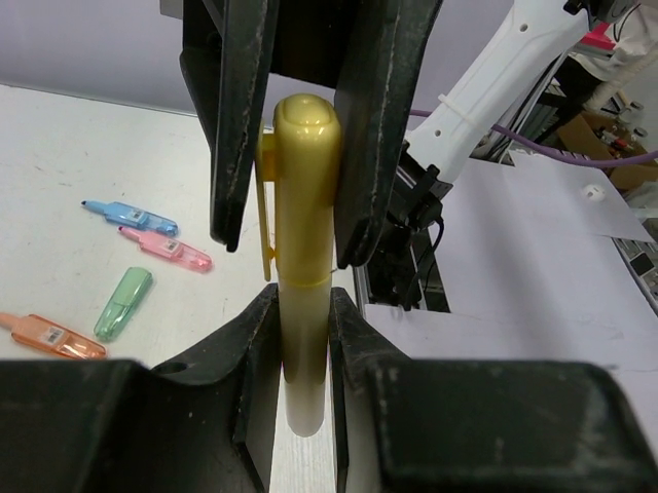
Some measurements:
Distance of the yellow highlighter at pixel (305, 205) from the lens? Roughly is fine. About 4 inches
Distance of the spot at (180, 224) from the lens? Roughly is fine. About 20 inches
Distance of the spot at (572, 64) from the lens? Roughly is fine. About 58 inches
Distance of the spot at (108, 101) from the lens? Roughly is fine. About 25 inches
